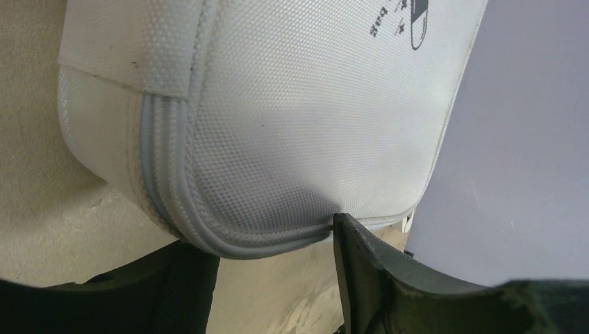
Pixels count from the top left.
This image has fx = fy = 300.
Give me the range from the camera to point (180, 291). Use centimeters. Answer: Depth: 9.3 cm.
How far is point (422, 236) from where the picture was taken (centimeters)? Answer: Looks like 70.4 cm.
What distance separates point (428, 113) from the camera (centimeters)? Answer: Depth: 21.2 cm.
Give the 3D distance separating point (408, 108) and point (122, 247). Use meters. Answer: They're about 0.186 m apart.
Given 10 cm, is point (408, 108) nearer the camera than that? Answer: No.
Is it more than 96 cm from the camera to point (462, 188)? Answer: No.
